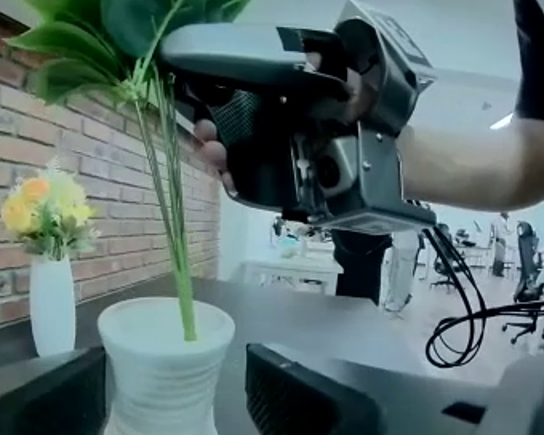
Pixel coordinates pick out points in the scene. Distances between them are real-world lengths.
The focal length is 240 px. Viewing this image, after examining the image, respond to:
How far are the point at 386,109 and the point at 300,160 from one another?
0.06 metres

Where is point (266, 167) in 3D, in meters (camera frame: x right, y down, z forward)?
(-0.003, -0.035, 0.172)

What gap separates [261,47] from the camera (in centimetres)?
11.4

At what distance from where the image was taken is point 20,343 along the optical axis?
0.793 ft

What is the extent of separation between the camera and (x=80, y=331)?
0.35 meters

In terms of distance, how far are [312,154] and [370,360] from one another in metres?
0.47

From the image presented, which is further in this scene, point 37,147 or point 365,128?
point 37,147

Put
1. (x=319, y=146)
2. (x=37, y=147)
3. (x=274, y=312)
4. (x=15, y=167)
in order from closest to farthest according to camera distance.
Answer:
(x=319, y=146)
(x=15, y=167)
(x=37, y=147)
(x=274, y=312)

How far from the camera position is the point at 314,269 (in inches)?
62.34

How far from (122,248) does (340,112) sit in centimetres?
75.9

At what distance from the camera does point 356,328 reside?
24.64 inches

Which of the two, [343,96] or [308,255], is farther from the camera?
[308,255]

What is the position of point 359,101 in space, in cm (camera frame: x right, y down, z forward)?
(5.4, -6.6, 14.2)

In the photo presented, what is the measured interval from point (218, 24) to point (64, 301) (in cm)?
40.9

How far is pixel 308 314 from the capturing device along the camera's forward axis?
27.55 inches

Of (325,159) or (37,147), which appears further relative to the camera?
(37,147)

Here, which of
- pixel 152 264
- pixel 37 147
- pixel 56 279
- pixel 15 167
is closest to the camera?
pixel 56 279

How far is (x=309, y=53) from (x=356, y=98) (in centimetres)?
3.7

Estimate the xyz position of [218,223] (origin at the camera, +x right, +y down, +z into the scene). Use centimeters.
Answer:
(-35.8, 3.6, 162.7)

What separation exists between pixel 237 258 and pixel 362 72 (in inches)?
61.95

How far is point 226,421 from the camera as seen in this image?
9.73 inches

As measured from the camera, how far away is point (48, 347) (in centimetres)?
23.5

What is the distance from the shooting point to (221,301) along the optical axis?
718 millimetres
